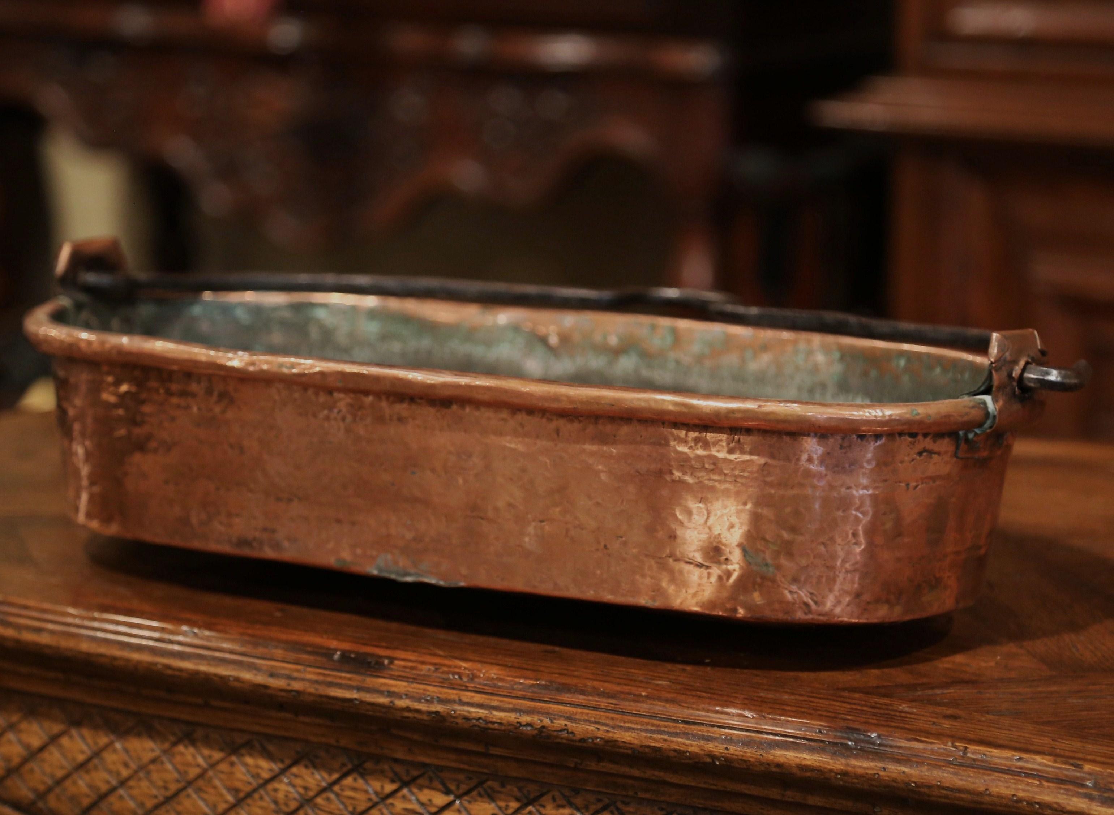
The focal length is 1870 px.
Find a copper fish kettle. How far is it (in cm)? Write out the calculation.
Pixel: (540, 436)
Endpoints: (65, 397), (1001, 474)
Apparent span = √((1001 − 65)² + (474 − 397)²) = 939 px
Real span ≈ 45.1 cm
Distance = focal length × real span / apparent span = 1870 × 45.1 / 939 = 89.8 cm
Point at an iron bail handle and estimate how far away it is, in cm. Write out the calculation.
Pixel: (125, 284)
Endpoints: (63, 261), (1084, 362)
Apparent span = √((1084 − 63)² + (362 − 261)²) = 1026 px
Real span ≈ 58.5 cm
Distance = focal length × real span / apparent span = 1870 × 58.5 / 1026 = 106.6 cm
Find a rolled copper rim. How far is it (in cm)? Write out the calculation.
Pixel: (513, 387)
Endpoints: (25, 327), (1007, 428)
Apparent span = √((1007 − 25)² + (428 − 327)²) = 987 px
Real span ≈ 45.4 cm
Distance = focal length × real span / apparent span = 1870 × 45.4 / 987 = 86.0 cm
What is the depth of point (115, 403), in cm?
94.6
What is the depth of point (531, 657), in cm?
90.1
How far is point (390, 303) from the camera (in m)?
1.094
